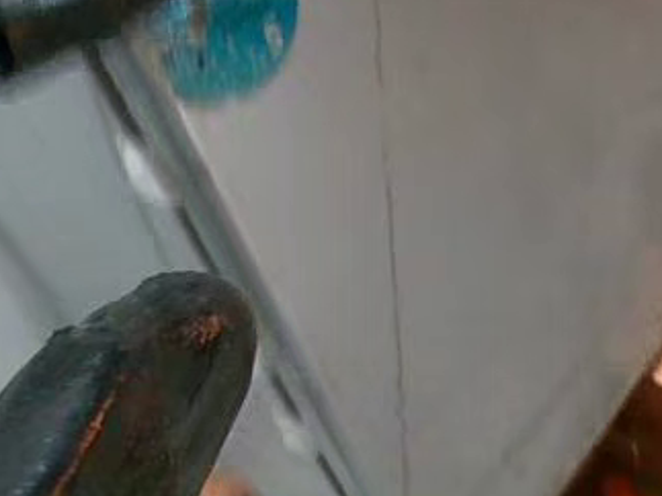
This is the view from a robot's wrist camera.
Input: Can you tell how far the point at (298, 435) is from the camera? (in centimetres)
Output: Maybe 54.5 cm.
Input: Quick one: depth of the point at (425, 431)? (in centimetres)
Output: It's about 56.5 cm away.
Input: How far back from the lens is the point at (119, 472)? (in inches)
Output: The camera is 2.8 in from the point at (119, 472).
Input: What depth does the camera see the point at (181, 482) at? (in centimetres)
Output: Looks like 8.6 cm.
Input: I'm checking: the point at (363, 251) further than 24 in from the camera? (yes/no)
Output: No
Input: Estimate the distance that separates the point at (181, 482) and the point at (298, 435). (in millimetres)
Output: Around 470 mm.
